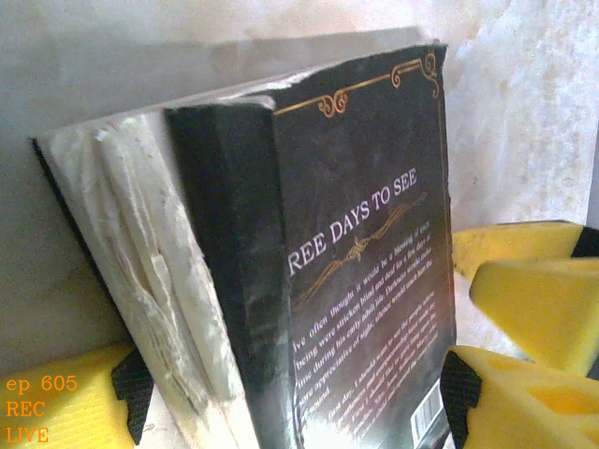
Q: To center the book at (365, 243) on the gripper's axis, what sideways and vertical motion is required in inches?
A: 0.9 to the right; 0.5 up
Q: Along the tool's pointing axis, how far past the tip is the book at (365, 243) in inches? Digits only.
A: 1.6
